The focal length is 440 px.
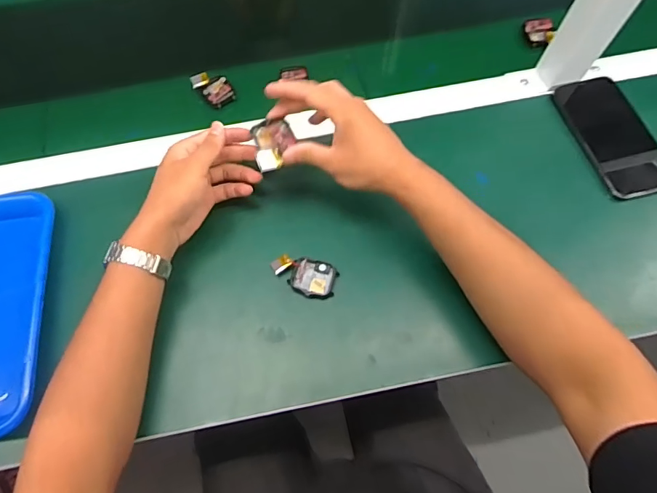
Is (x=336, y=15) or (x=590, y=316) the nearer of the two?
(x=590, y=316)

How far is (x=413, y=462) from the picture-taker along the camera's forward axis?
57.6cm

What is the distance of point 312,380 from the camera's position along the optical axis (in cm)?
42.3

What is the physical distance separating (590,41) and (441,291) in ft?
1.065

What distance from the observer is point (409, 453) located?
0.584 meters

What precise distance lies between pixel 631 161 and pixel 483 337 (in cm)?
28.7

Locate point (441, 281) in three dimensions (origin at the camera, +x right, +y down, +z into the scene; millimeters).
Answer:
(110, 35, 444)

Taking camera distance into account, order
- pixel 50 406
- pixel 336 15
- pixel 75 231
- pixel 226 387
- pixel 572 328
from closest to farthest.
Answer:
1. pixel 50 406
2. pixel 572 328
3. pixel 226 387
4. pixel 75 231
5. pixel 336 15

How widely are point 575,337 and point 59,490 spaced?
403 mm

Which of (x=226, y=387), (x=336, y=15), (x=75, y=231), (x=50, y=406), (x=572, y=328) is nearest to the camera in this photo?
(x=50, y=406)

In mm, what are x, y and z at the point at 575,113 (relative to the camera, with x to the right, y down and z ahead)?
(304, -165, 572)

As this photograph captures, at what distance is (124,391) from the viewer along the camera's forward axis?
0.353 meters

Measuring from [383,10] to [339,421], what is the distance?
2.727 feet

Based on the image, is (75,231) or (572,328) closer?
(572,328)

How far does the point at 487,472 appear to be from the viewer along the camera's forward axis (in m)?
0.992

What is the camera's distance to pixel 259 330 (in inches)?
16.94

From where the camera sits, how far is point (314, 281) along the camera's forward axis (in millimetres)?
453

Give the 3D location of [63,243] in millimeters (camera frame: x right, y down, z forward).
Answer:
(-285, -3, 450)

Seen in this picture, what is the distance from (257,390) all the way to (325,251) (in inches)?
6.22

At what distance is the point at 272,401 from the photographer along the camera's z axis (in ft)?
1.358

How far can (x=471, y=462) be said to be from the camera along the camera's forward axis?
60.9cm

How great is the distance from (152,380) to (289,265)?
17.1 cm

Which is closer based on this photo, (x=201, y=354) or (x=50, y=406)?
(x=50, y=406)
